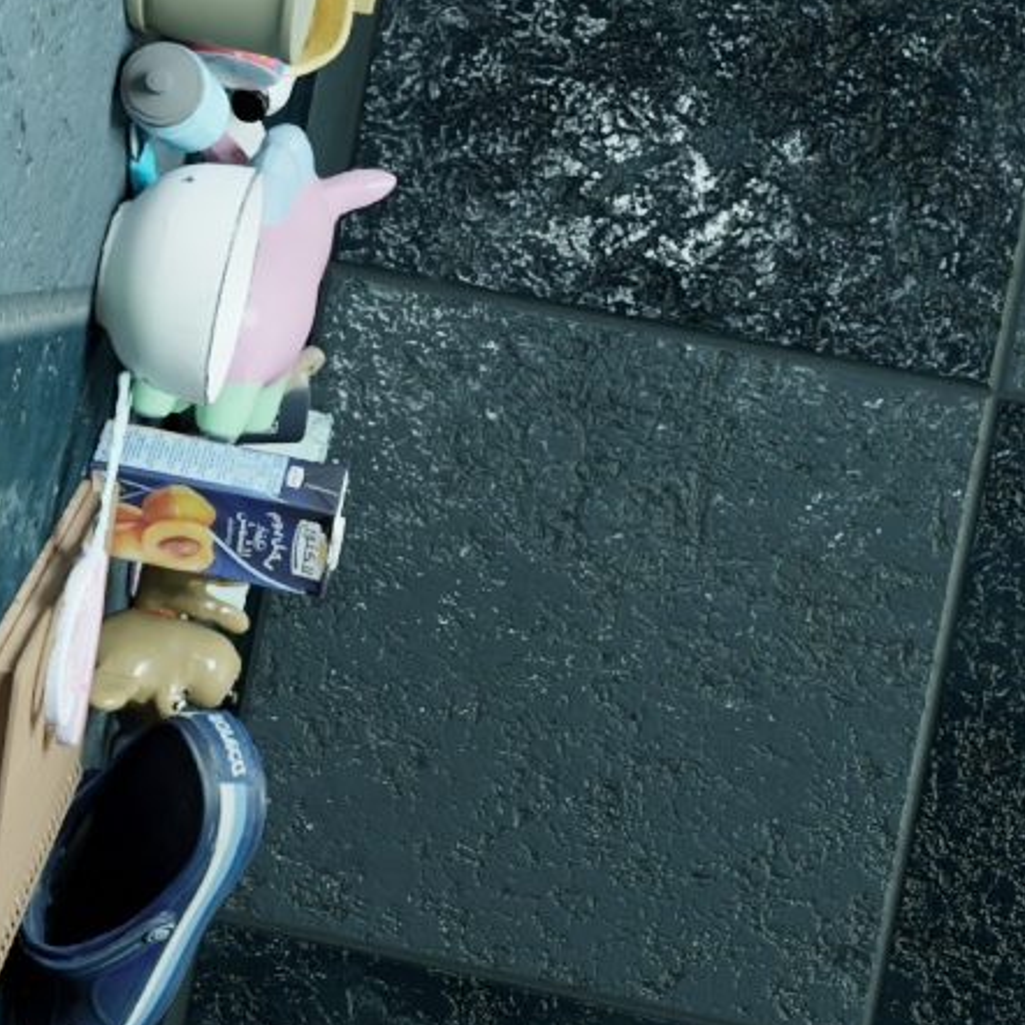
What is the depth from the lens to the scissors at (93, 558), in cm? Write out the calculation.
Edge pixels: (119, 375), (63, 746)
Real size across the view ≈ 16.7 cm
Size in the image = √((119 − 63)² + (746 − 375)²) = 375 px
Focal length ≈ 2130 px
Distance = focal length × real size / size in the image = 2130 × 16.7 / 375 = 94.9 cm
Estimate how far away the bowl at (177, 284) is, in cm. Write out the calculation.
Edge pixels: (227, 165), (188, 406)
Real size across the view ≈ 11.5 cm
Size in the image = √((227 − 188)² + (406 − 165)²) = 244 px
Distance = focal length × real size / size in the image = 2130 × 11.5 / 244 = 100.4 cm
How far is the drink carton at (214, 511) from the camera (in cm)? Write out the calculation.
Edge pixels: (119, 491), (343, 532)
Real size across the view ≈ 11.6 cm
Size in the image = √((343 − 119)² + (532 − 491)²) = 228 px
Distance = focal length × real size / size in the image = 2130 × 11.6 / 228 = 108.4 cm
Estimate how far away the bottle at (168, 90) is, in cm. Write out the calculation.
Edge pixels: (120, 101), (229, 101)
Real size across the view ≈ 5.0 cm
Size in the image = 229 − 120 = 109 px
Distance = focal length × real size / size in the image = 2130 × 5.0 / 109 = 97.7 cm
